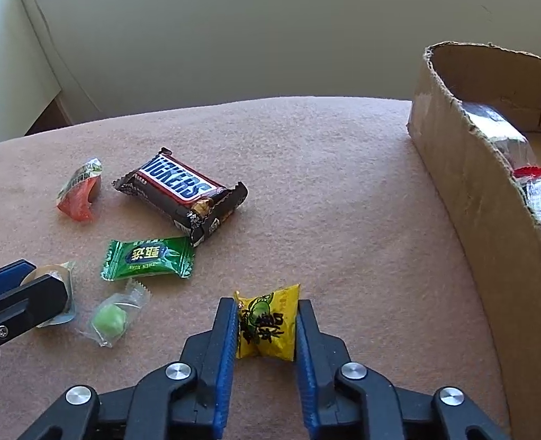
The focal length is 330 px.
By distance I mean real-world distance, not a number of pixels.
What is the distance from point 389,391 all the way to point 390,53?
2.015 ft

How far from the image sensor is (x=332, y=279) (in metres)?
0.14

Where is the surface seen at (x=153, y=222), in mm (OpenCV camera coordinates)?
(-63, 1, 169)

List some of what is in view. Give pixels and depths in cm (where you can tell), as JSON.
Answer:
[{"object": "cardboard box", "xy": [496, 209], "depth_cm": 9.6}, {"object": "small yellow snack packet", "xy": [267, 324], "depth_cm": 11.0}, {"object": "orange jelly cup", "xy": [66, 298], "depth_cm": 12.2}, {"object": "green candy", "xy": [148, 258], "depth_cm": 14.6}, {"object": "clear-wrapped green sweet", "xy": [111, 320]}, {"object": "cloth", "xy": [339, 209], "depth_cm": 16.0}]

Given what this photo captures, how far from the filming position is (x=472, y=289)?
126 mm

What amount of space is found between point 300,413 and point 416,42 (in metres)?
0.62

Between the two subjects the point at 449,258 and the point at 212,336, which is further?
the point at 449,258

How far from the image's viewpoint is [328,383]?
7.4 cm

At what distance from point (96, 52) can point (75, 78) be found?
9.1 cm

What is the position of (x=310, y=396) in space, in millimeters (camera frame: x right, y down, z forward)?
(10, 44, 72)

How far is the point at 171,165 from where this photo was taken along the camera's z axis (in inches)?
6.55

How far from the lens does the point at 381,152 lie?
0.18 meters

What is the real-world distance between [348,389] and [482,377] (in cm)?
7.8

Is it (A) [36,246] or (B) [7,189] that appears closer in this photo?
(A) [36,246]

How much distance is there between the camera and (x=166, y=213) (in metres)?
0.16

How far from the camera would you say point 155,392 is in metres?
0.07

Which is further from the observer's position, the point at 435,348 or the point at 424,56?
the point at 424,56

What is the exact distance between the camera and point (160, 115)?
23.5 cm
